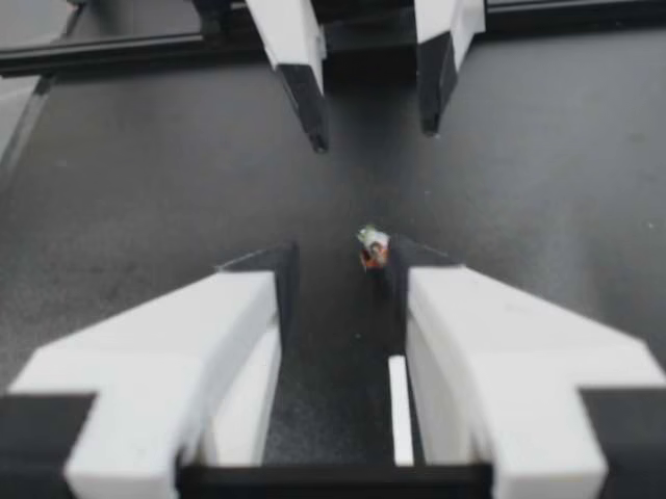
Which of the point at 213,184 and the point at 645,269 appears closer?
the point at 645,269

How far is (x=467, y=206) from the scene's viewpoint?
0.47 meters

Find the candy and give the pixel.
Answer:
[372, 248]

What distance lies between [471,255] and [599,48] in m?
0.27

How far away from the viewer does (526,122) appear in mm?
526

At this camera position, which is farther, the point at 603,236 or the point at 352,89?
the point at 352,89

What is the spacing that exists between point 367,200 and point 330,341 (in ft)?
0.41

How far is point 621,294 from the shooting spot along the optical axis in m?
0.41

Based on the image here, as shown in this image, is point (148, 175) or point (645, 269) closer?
point (645, 269)

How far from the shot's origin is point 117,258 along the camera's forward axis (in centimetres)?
46.9

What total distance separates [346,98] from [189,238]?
19.1 cm

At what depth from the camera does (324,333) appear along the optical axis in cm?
41.0

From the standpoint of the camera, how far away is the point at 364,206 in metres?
0.48

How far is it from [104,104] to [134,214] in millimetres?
155

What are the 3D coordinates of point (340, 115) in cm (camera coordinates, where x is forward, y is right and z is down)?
(55.2, 0.9, -11.9)

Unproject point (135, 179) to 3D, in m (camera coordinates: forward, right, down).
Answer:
(0.524, -0.153, -0.063)

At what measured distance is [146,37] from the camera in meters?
0.63

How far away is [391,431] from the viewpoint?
0.36m
